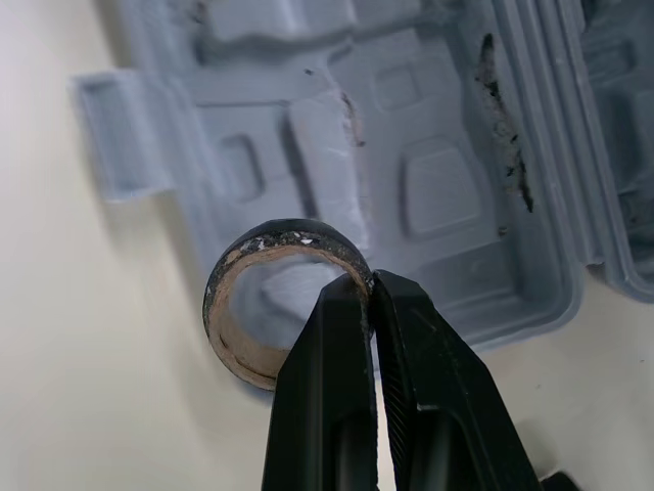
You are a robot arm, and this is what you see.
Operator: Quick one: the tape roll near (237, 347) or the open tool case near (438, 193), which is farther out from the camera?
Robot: The open tool case.
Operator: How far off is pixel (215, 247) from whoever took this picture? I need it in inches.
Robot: 5.5 in.
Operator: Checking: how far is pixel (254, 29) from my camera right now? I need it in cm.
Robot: 13.4 cm.
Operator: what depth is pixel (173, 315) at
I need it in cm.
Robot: 15.0 cm.
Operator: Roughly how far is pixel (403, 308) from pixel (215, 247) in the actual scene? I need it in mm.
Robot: 84 mm.
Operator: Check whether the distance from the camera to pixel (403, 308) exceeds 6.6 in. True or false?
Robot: False.
